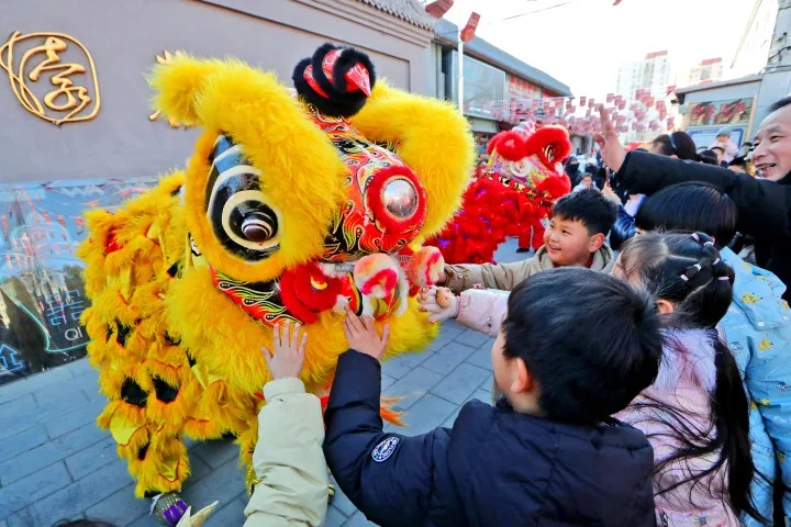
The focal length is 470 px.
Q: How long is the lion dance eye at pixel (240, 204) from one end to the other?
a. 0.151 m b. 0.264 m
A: b
